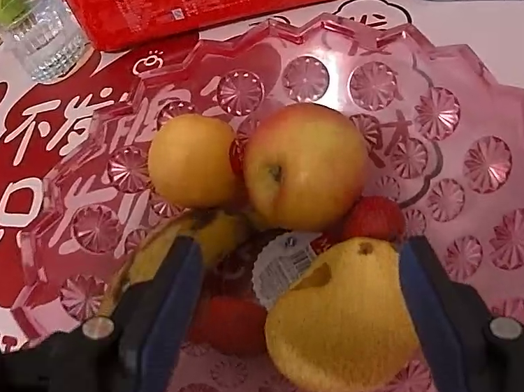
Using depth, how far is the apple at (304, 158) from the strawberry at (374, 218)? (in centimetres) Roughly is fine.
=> 5 cm.
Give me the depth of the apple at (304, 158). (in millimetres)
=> 199 mm.
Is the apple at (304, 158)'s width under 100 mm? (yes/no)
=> Yes.
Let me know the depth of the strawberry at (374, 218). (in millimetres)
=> 207 mm.
